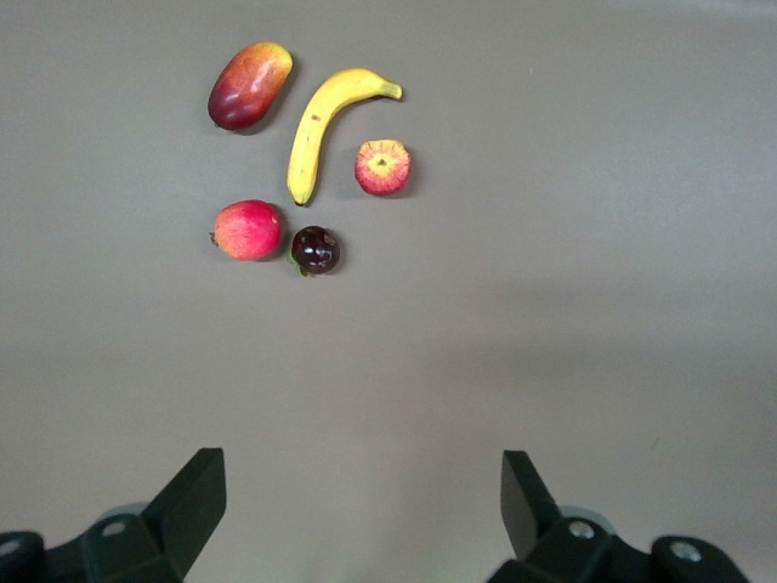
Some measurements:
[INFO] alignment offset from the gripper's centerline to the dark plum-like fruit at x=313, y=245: 8.6 centimetres left, 8.8 centimetres up
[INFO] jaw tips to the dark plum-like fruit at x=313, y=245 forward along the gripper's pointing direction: 41.9 centimetres
